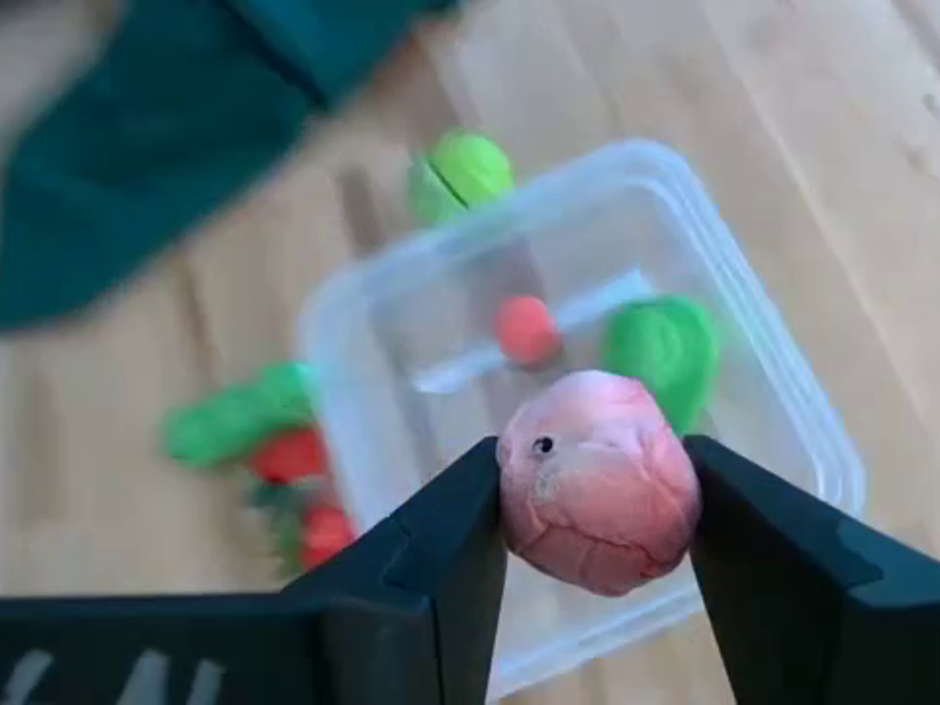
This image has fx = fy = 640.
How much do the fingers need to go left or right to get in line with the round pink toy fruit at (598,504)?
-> Left 0.1 in
